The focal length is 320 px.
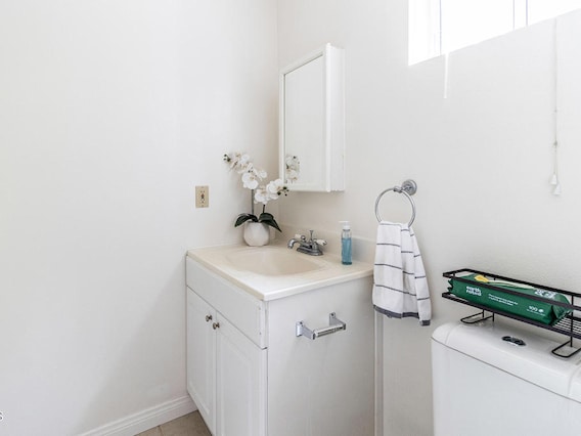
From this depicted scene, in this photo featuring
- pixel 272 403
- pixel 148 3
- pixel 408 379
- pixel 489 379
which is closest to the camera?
pixel 489 379

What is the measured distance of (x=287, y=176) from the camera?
5.79ft

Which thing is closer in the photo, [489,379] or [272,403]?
[489,379]

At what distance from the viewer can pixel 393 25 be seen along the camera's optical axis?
4.16 ft

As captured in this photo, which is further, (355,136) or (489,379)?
(355,136)

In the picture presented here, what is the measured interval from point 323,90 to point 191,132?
0.72m

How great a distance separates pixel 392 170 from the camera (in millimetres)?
1315

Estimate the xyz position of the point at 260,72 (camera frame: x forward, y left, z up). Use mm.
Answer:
(1901, 177, 854)

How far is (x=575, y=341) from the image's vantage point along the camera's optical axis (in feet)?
2.86

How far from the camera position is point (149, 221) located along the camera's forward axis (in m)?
1.61

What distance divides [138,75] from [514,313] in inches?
69.0

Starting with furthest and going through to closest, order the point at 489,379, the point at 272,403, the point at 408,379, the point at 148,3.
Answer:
1. the point at 148,3
2. the point at 408,379
3. the point at 272,403
4. the point at 489,379

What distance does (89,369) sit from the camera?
1491mm

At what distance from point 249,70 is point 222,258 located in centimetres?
109

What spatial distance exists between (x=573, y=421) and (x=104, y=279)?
169cm

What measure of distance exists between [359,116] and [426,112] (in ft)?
1.07

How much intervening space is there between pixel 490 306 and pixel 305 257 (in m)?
0.82

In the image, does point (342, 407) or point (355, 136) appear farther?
point (355, 136)

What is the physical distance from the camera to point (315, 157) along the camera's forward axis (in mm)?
1567

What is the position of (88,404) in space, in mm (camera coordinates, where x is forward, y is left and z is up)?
(1496, 938, -866)

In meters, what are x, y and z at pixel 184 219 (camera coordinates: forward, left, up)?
(1.70, 0.56, -0.01)

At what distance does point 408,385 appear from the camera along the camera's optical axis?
1.28 meters

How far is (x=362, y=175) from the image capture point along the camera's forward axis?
1.44 metres
